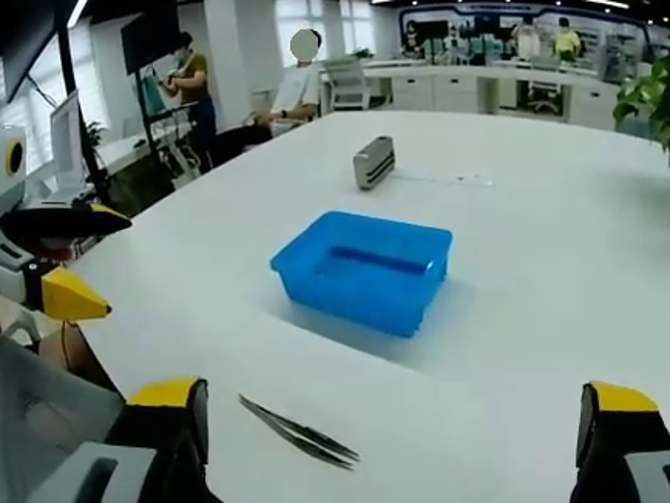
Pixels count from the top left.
[request] What's the depth of the tweezers located at x=300, y=432 in this frame?
[reply] 23.7 cm
[request] What's the depth of the surface at x=314, y=420 in this frame?
[reply] 24.5 cm
[request] What's the depth of the surface at x=605, y=104 in this frame?
[reply] 160.3 cm
[request] What's the depth of the surface at x=176, y=172 in this frame?
[reply] 212.6 cm
[request] What's the depth of the surface at x=465, y=286 in this frame?
[reply] 33.8 cm
[request] What's the depth of the surface at x=312, y=463 in this frame?
[reply] 21.3 cm
[request] depth from camera for the surface at x=466, y=446
[reply] 19.8 cm
[request] how far away is the surface at x=578, y=101 from the camera in this shot
[reply] 174.1 cm
